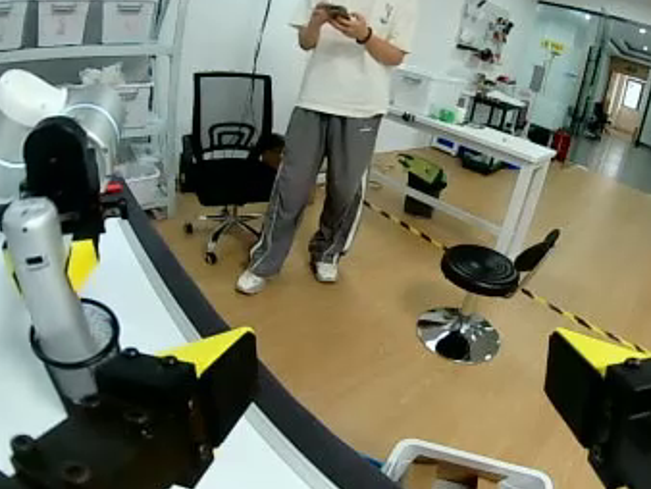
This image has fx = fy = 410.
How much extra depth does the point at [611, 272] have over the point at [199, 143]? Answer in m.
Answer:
0.41
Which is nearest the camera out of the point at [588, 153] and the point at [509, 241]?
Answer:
point at [509, 241]
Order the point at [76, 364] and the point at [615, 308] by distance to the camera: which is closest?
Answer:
point at [76, 364]
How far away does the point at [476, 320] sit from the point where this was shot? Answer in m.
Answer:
1.79
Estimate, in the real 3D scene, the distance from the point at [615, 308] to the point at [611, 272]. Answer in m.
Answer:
0.52
